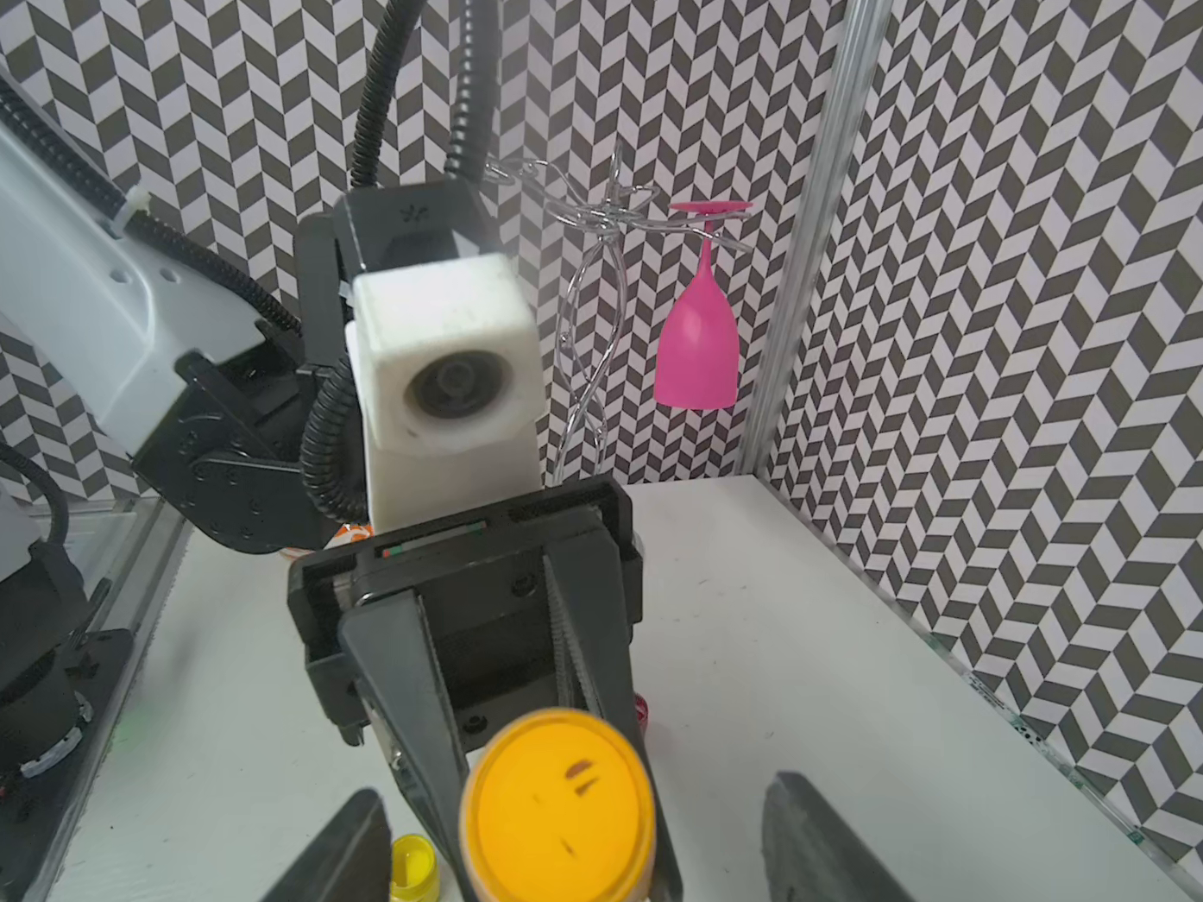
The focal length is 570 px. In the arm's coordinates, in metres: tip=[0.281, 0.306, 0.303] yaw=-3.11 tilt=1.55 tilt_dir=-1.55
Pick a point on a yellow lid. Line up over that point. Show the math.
Yellow lid: pixel (559, 800)
Where the gripper would land: (571, 819)
Error right in the image ≈ -0.002 m
Error up in the image ≈ 0.003 m
Image right, in the arm's axes = (cos(yaw), sin(yaw)) = (cos(-3.11), sin(-3.11)) = (-1.000, -0.032)
Image up, in the arm's axes = (-sin(yaw), cos(yaw)) = (0.032, -1.000)
Move = error right × image right + error up × image up = -0.002 × (-1.000, -0.032) + 0.003 × (0.032, -1.000) = (0.002, -0.003) m
New position = tip + move = (0.281, 0.306) + (0.002, -0.003) = (0.283, 0.303) m
Length of the move = √(0.002² + (-0.003)²) = 0.004 m
Lined up already (within 0.02 m)? 0.004 < 0.02, so yes
